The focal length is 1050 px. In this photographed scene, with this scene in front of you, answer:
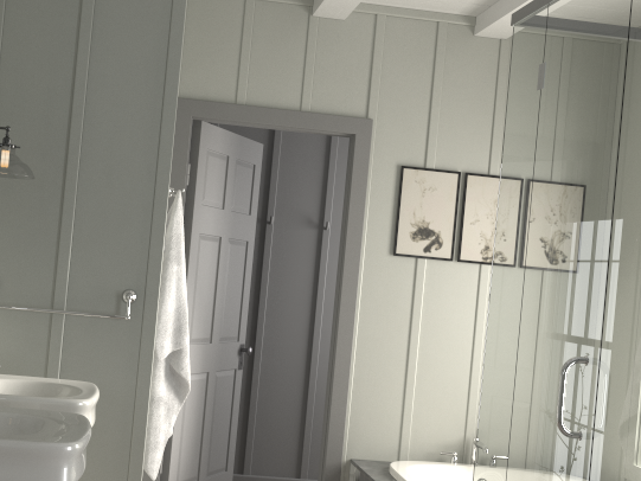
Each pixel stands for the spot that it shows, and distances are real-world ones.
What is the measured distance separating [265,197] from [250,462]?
1.67m

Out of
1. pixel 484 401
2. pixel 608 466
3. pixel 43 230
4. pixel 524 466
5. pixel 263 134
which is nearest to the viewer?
pixel 608 466

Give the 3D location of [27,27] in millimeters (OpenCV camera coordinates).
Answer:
(-1158, -844, 4092)

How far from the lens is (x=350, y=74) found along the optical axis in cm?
538

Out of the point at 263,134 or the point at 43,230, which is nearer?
the point at 43,230

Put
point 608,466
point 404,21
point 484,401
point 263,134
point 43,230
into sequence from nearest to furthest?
point 608,466 < point 484,401 < point 43,230 < point 404,21 < point 263,134

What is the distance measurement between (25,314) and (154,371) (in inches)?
23.0

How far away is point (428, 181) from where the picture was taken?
17.8ft

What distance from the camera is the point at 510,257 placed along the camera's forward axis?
357 centimetres

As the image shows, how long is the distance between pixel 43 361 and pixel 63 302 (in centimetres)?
25

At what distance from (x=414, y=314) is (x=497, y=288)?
1756mm

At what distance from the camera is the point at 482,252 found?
547 centimetres

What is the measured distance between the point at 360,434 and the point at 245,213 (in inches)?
55.4

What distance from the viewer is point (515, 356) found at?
3433mm

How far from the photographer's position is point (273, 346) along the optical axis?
6.60 metres

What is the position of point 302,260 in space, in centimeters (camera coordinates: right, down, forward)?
(-11, 12, 664)

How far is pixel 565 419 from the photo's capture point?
3.02 meters

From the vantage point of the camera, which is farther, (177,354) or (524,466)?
(177,354)

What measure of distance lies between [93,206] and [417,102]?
200cm

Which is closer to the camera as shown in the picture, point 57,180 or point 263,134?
point 57,180

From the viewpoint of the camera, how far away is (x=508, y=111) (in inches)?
147

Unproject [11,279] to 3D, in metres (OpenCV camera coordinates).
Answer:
(-1.22, 0.15, 4.06)

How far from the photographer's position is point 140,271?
13.6ft
